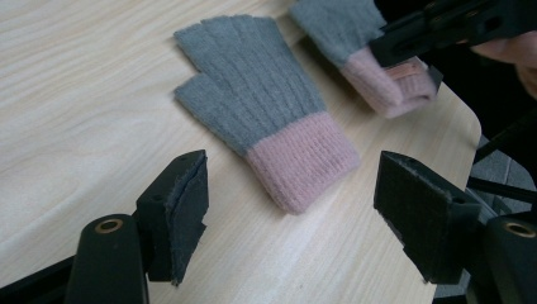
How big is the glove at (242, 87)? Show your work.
Physical size: about 15.5 cm
Edges: (201, 22), (314, 200)
Apparent size = sqrt((314 - 201)^2 + (200 - 22)^2) = 211 px
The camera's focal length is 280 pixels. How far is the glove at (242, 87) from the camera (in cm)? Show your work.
Distance from the camera = focal length * physical size / apparent size = 280 * 15.5 / 211 = 20.6 cm
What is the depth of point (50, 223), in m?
0.137
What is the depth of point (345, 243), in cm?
19.4
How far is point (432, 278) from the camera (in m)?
0.073
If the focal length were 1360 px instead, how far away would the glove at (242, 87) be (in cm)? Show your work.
Distance from the camera = focal length * physical size / apparent size = 1360 * 15.5 / 211 = 99.9 cm
